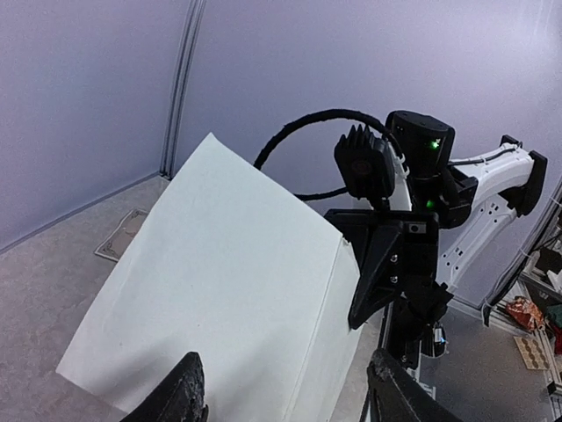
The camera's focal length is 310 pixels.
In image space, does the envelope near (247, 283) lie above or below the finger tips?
Above.
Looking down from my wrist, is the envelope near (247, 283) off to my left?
Yes.
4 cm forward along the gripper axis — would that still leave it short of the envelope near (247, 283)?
Yes.
